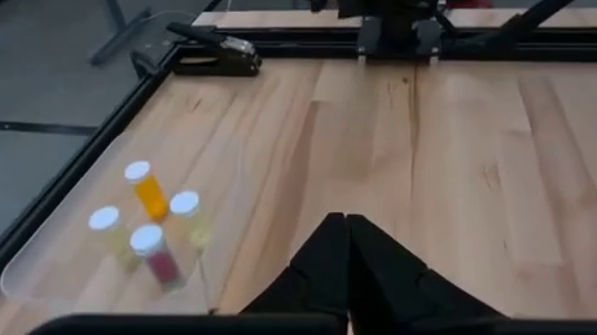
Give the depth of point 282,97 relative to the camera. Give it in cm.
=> 63 centimetres
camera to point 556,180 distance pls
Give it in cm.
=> 44 centimetres
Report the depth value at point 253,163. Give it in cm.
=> 52 centimetres
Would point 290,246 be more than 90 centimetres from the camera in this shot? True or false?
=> False
